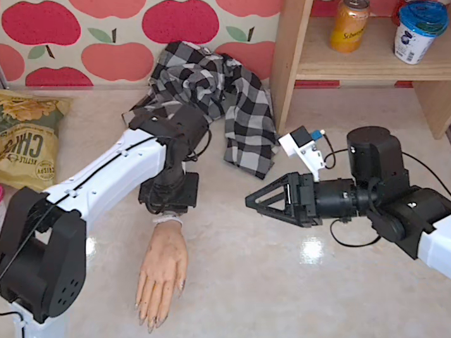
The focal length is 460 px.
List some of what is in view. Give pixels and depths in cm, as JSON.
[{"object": "wooden two-tier shelf", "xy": [334, 21], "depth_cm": 96.6}, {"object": "orange soda can", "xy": [351, 18], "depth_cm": 93.1}, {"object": "green chips bag", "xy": [21, 147], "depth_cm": 101.6}]
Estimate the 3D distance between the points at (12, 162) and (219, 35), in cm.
56.9
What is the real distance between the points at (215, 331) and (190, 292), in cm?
8.7
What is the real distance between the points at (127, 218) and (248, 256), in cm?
26.8
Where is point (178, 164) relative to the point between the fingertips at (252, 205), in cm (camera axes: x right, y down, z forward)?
-11.6, -6.6, -3.4
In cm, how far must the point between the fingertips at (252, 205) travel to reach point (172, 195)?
14.2
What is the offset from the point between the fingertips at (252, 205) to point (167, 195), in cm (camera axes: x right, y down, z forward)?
-13.6, -0.8, 5.4
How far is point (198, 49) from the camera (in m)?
1.164
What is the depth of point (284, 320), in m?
0.860
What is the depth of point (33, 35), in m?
1.150
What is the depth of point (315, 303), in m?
0.885
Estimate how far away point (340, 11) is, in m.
0.945
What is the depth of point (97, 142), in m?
1.130
